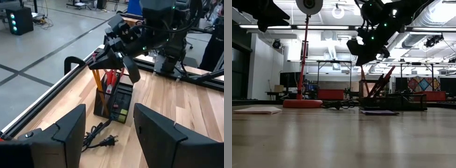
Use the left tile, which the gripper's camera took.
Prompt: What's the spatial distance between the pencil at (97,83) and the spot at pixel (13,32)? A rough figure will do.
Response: 376 centimetres

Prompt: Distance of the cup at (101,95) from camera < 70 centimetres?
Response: yes

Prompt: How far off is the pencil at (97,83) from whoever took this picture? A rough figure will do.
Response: 41 centimetres

